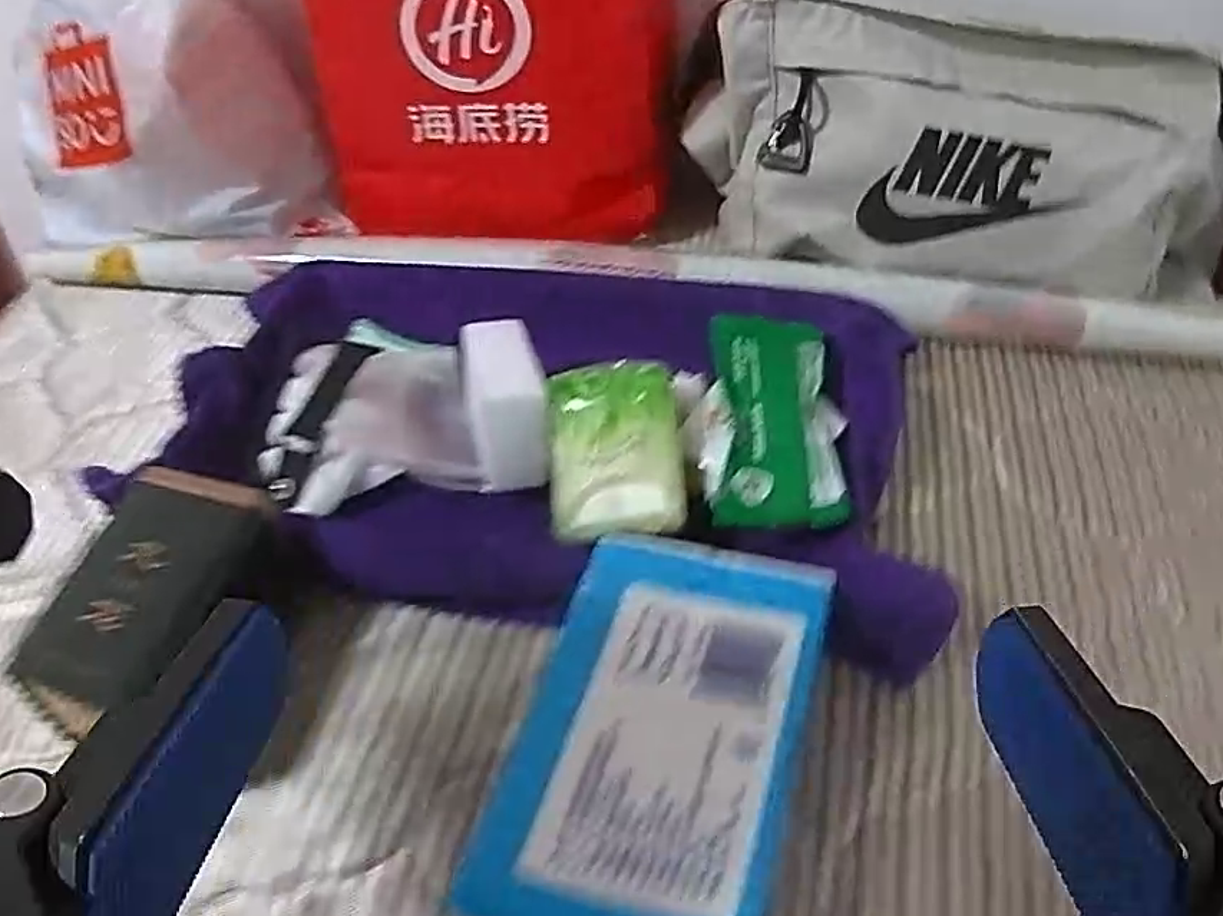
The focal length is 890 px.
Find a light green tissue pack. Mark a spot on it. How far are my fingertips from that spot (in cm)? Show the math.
Where the fingertips would meet: at (640, 607), depth ≈ 12.9 cm
Light green tissue pack: at (612, 452), depth ≈ 37.0 cm
Forward = object depth - fingertip depth = 37.0 - 12.9 = 24.1 cm
Right of the fingertips ≈ -0.9 cm
Down from the fingertips ≈ 0.1 cm
Straight-line distance = sqrt(forward^2 + right^2 + down^2) = sqrt(24.1^2 + (-0.9)^2 + 0.1^2) = 24.1 cm
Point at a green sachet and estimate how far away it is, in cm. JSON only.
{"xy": [767, 423], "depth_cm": 38.5}
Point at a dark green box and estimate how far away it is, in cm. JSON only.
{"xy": [136, 595], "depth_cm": 29.5}
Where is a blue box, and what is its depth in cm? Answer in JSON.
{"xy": [660, 767], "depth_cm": 25.0}
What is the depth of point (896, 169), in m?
0.490
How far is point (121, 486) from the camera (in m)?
0.378
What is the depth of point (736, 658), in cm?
28.1
